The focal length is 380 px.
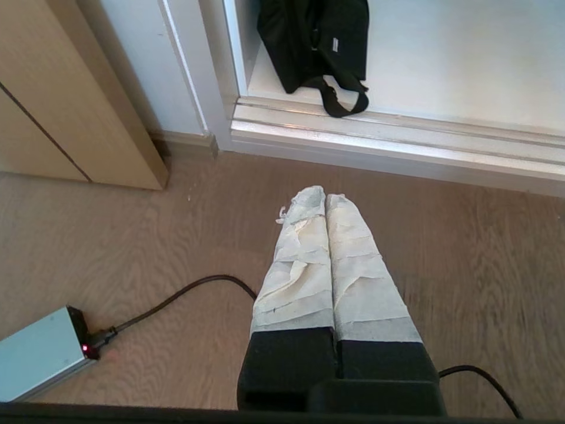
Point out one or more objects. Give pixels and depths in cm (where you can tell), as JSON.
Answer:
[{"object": "cable", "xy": [179, 291]}, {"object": "bag", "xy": [314, 40], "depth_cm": 79.9}, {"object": "track", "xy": [408, 136], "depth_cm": 79.4}]

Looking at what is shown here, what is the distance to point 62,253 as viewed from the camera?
0.769 m

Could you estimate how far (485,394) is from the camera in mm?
646

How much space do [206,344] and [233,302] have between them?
0.089m

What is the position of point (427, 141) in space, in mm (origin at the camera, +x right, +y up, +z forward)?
(301, 146, 787)

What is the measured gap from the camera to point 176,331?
70.0 cm

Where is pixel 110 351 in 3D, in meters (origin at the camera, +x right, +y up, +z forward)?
(-0.313, -0.254, 0.687)

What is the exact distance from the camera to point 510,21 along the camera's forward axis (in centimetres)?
92.5

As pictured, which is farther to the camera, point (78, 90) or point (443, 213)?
point (443, 213)

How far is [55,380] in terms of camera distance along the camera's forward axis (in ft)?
2.089

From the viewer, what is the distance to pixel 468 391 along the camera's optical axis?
0.649m

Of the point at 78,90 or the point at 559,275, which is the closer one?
the point at 78,90

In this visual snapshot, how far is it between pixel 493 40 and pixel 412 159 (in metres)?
0.391

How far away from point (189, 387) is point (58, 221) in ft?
1.454

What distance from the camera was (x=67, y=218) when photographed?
31.57 inches

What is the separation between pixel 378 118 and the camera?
0.815 m

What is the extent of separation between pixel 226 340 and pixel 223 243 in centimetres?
19.0
